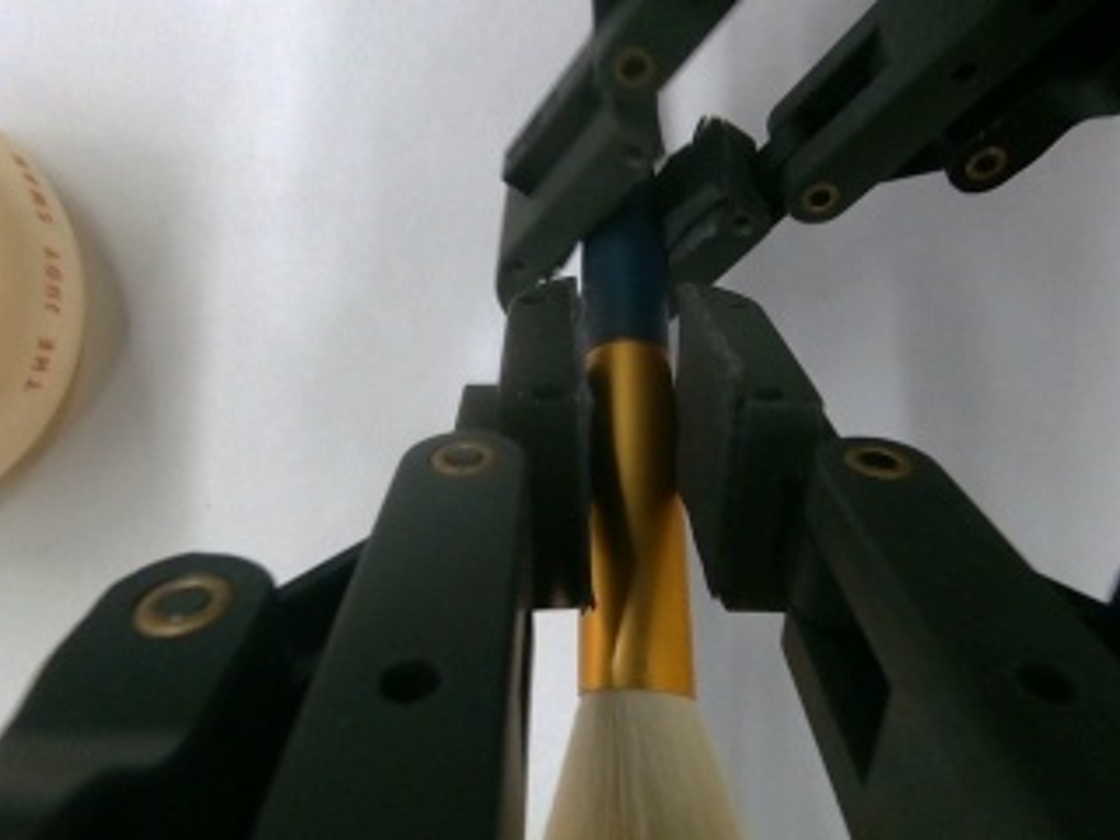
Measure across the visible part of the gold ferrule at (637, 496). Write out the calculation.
True size ≈ 4.4 cm
Endpoints: (637, 341), (637, 687)
Size in pixels = 687 - 341 = 346 px
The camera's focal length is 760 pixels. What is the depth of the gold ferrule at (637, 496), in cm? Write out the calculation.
Depth = focal length · true size / size in pixels = 760 · 4.4 / 346 = 9.7 cm
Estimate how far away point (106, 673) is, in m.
0.057
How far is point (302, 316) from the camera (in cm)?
18.4
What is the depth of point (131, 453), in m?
0.182
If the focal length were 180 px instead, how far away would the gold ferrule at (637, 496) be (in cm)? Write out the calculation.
Depth = focal length · true size / size in pixels = 180 · 4.4 / 346 = 2.3 cm
